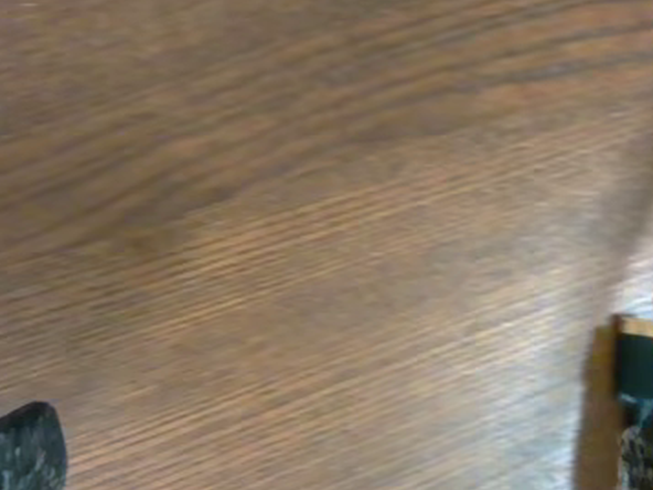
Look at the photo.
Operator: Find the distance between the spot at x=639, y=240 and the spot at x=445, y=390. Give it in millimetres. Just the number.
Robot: 84
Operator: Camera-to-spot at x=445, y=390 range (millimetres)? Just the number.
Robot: 182
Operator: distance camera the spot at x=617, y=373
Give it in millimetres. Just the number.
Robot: 187
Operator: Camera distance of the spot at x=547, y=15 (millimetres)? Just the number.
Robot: 195
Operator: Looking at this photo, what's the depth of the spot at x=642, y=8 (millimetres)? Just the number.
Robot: 200
